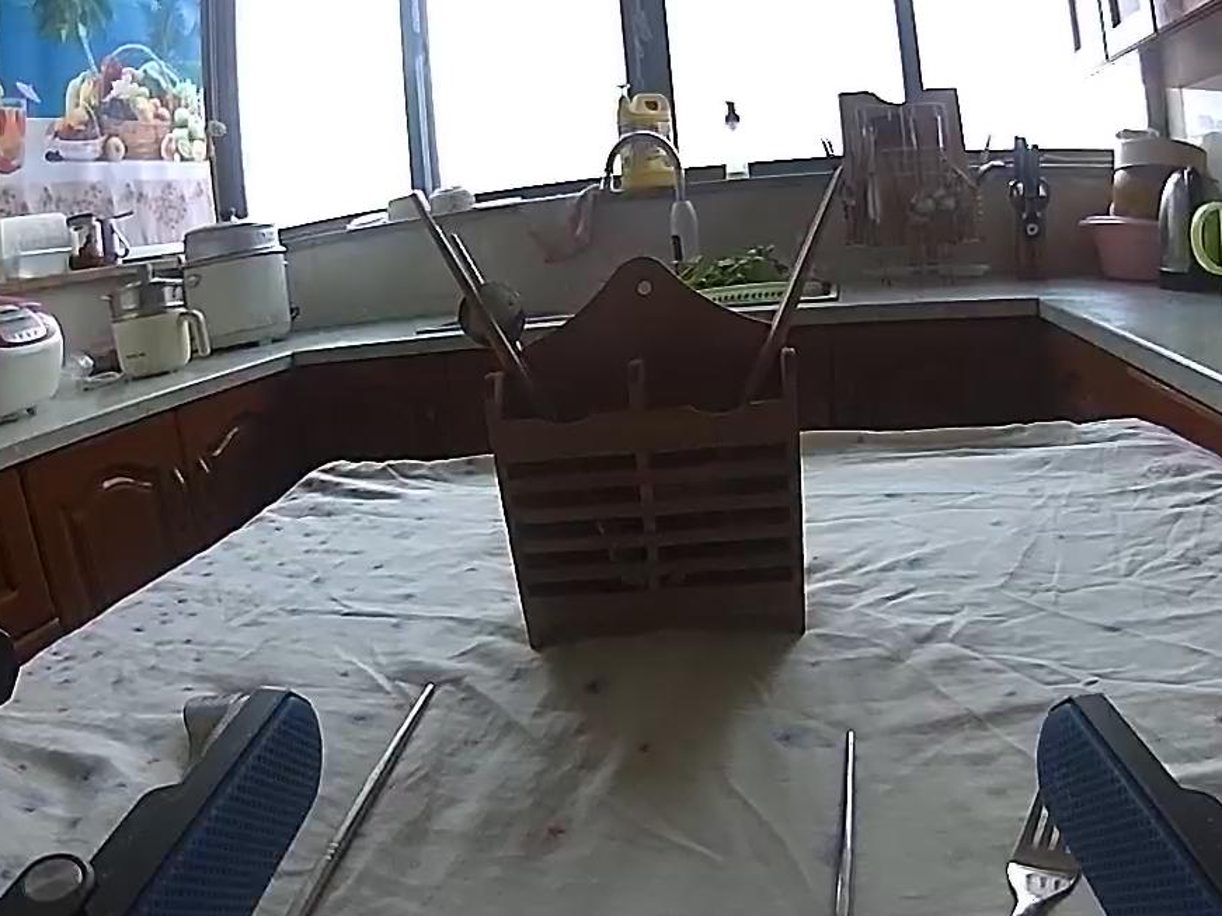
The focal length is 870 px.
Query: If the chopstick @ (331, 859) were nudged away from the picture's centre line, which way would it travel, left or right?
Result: Left.
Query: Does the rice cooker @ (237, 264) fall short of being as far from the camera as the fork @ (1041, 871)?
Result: No.
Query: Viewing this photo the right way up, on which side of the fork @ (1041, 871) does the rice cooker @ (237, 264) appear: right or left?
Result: Left.
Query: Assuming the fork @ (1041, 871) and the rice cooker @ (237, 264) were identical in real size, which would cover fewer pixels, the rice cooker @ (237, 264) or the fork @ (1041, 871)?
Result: The rice cooker.
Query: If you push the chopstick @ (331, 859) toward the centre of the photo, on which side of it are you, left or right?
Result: Left.
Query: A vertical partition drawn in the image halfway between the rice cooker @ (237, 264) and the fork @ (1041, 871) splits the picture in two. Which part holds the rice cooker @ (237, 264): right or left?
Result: Left.
